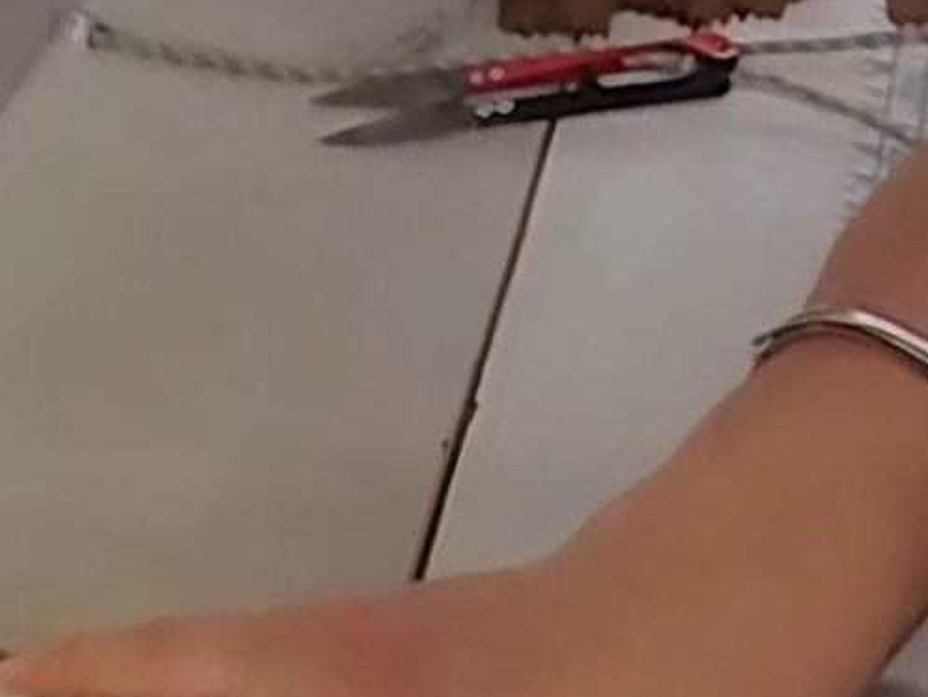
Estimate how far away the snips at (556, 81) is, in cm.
37.9
